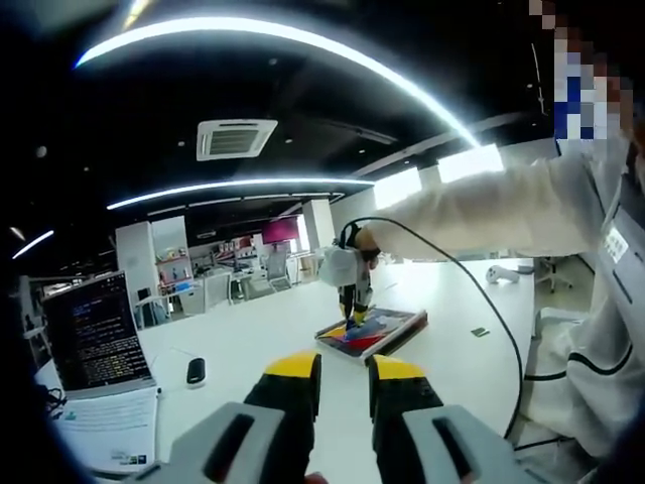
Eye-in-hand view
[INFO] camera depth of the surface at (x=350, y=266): 39 centimeters.
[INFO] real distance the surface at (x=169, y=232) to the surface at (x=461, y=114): 548 centimeters.
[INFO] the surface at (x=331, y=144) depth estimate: 319 centimeters.
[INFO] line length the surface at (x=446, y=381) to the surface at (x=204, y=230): 597 centimeters.
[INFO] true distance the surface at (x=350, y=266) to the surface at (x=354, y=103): 269 centimeters.
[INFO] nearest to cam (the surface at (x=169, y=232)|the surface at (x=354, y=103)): The surface at (x=354, y=103).
